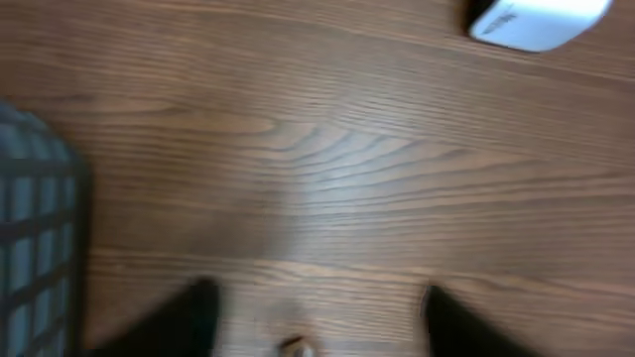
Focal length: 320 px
How much is the distance from point (336, 67) to point (501, 158), in millimetres? Leave out the unit.
=> 184
From where this photo was taken, how far away is point (433, 233), in millimetres? Leave out the unit.
=> 307
What's the camera's distance to point (291, 201), in millimetres? Leave out the unit.
=> 285
Along the viewing direction, how far away is point (336, 67), in millimetres? Leave out the unit.
=> 288
Depth estimate for point (587, 263), please. [millimetres] Leave out the unit.
=> 335
Estimate, in the real 3D scene, the distance from point (569, 67) to point (291, 201). [millimetres] Leave out the unit.
=> 311
